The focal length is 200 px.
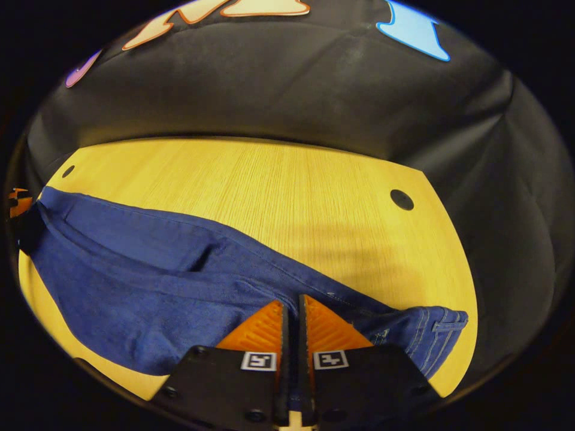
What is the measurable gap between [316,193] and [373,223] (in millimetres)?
103

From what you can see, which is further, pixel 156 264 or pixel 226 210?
pixel 226 210

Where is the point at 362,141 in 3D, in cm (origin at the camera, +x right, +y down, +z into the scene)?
(16.7, -18.9, 38.1)

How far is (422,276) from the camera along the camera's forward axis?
22.0 cm

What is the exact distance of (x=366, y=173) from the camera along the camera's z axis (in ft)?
1.21

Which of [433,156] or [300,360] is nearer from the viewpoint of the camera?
[300,360]

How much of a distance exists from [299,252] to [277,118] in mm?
289

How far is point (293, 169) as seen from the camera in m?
0.33

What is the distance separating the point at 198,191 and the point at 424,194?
1.478 ft

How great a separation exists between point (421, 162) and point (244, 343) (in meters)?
0.58

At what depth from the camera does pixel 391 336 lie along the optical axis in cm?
13.2

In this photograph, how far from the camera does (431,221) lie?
303 mm

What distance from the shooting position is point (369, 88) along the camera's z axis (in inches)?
10.14

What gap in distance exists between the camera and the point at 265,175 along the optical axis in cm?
30.4

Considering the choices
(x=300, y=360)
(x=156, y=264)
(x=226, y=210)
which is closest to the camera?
(x=300, y=360)

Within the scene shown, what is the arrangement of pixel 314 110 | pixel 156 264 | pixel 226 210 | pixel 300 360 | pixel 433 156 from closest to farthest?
pixel 300 360, pixel 156 264, pixel 226 210, pixel 314 110, pixel 433 156

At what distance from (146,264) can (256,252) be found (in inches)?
4.91

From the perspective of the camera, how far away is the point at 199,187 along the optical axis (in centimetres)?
26.5

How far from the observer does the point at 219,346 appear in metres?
0.07

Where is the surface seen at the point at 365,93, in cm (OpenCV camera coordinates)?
(14.3, -25.9, 26.9)

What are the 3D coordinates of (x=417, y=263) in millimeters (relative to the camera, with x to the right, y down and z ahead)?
(197, 81, 237)

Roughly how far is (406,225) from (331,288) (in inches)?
8.14

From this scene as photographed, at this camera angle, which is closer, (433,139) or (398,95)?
(398,95)
